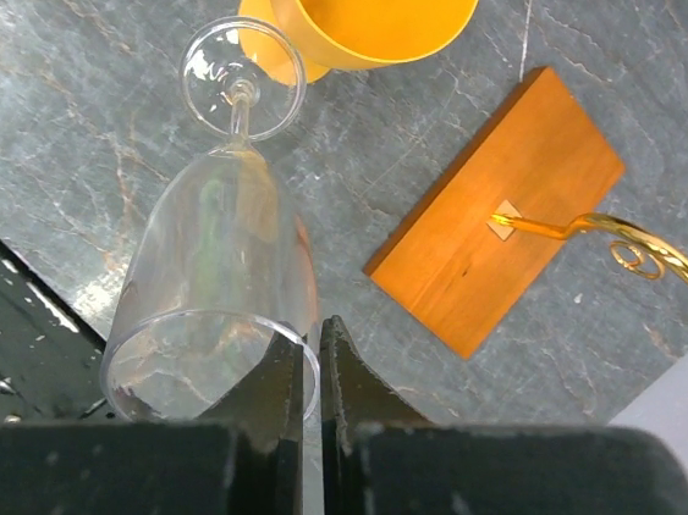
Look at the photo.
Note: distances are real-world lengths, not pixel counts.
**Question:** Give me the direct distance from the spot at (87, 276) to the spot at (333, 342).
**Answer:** Approx. 0.29 meters.

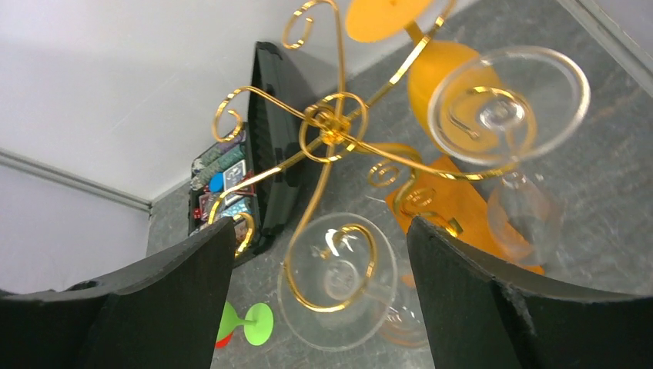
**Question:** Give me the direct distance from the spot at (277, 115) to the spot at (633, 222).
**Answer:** Approx. 0.48 meters.

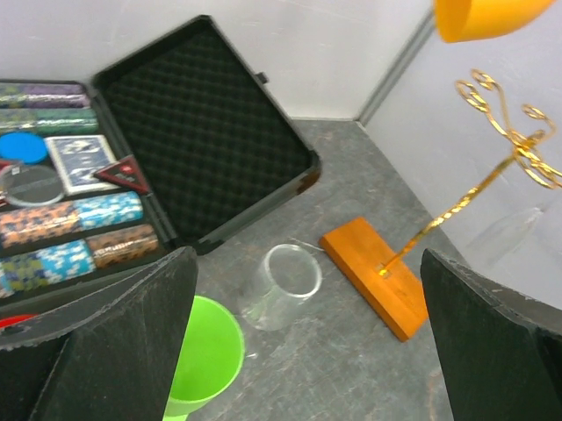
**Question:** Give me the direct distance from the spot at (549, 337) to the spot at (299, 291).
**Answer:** Approx. 0.32 meters.

